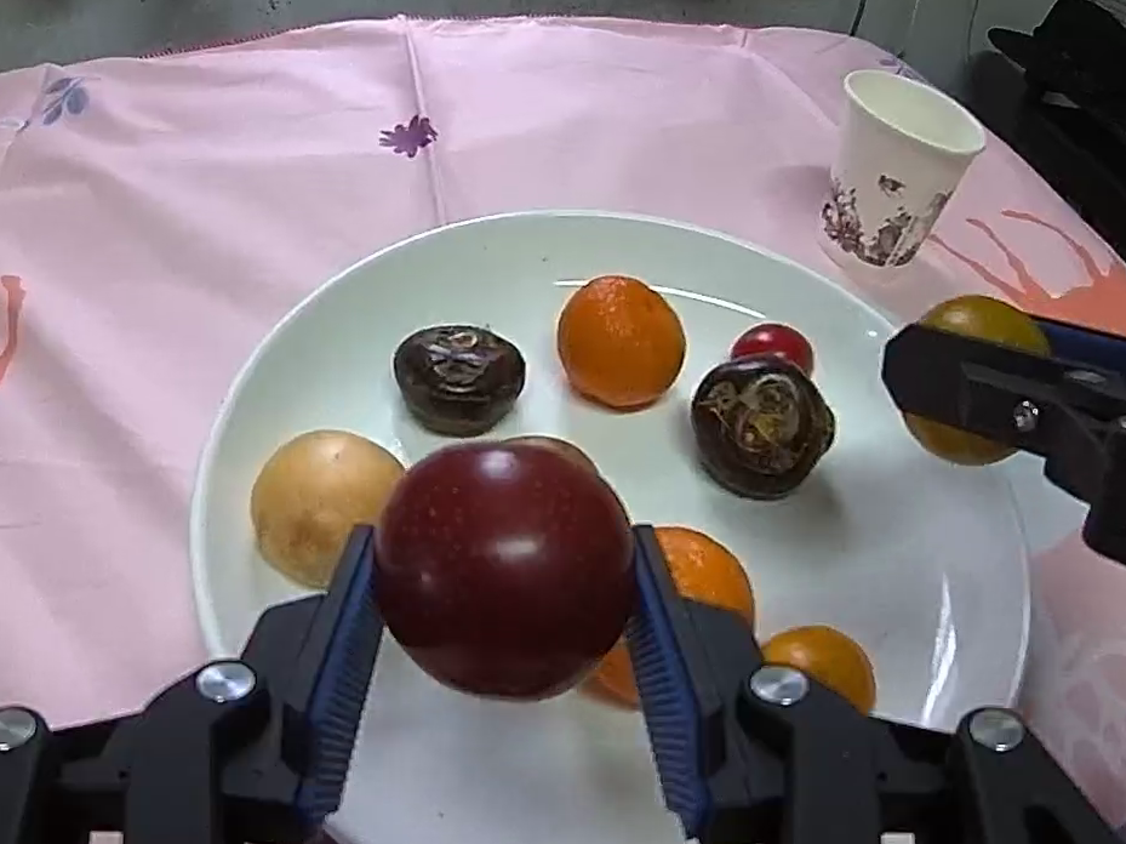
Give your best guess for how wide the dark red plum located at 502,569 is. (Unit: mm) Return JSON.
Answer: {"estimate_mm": 37}
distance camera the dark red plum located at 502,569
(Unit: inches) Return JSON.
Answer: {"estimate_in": 3.9}
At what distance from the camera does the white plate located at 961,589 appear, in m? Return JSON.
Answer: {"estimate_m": 0.196}
